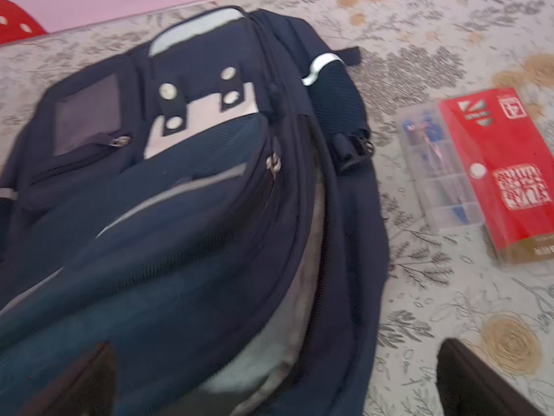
Could the gripper sweep through the whole left half of the photo and hit the red packet at column 539, row 223?
No.
If a marble started at the red packet at column 539, row 223 and rolled straight toward the right edge of the photo, would it cross the photo's centre line?
No.
